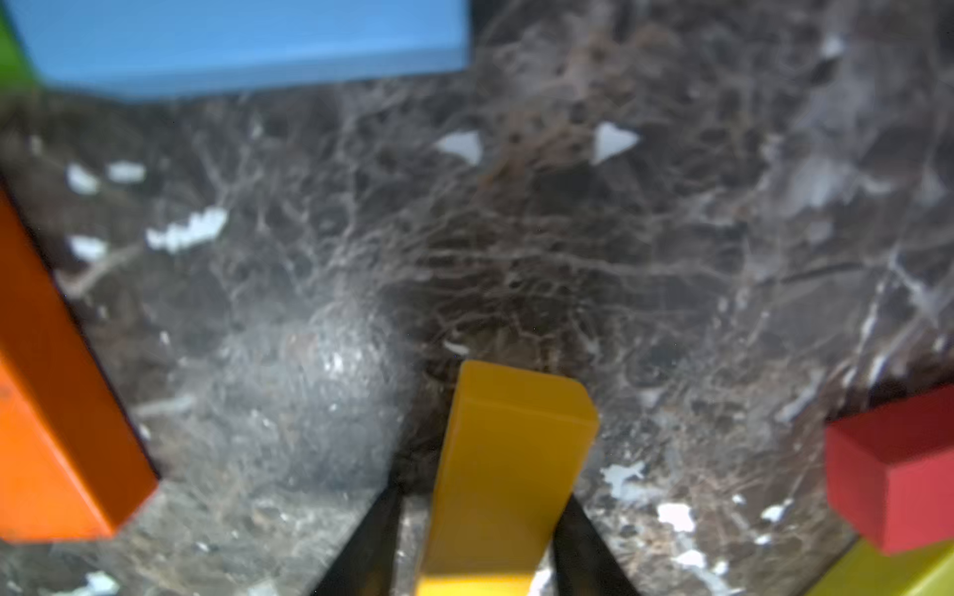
L/R of the light blue block seen at 120,48 w.r.t. gripper ... left
fingertip-nearest of the long amber-yellow block seen at 505,487, the orange block seen at 77,479 ... long amber-yellow block
Image up/down needed from the gripper's centerline for the light blue block seen at 120,48 ... up
